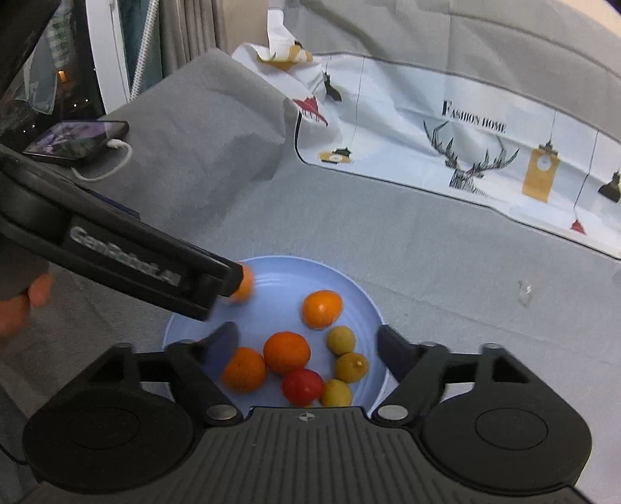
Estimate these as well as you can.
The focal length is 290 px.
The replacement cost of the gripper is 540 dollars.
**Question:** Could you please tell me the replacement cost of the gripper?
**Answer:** The replacement cost of the gripper is 540 dollars.

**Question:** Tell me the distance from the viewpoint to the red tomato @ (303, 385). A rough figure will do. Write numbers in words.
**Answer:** eight inches

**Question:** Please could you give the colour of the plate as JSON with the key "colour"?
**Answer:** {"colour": "light bluish purple"}

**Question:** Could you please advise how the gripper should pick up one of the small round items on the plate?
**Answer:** Gently, with a light grip.

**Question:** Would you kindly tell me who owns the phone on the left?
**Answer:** Sorry, the photo can't tell.

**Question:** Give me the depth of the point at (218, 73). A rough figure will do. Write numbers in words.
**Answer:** thirteen inches

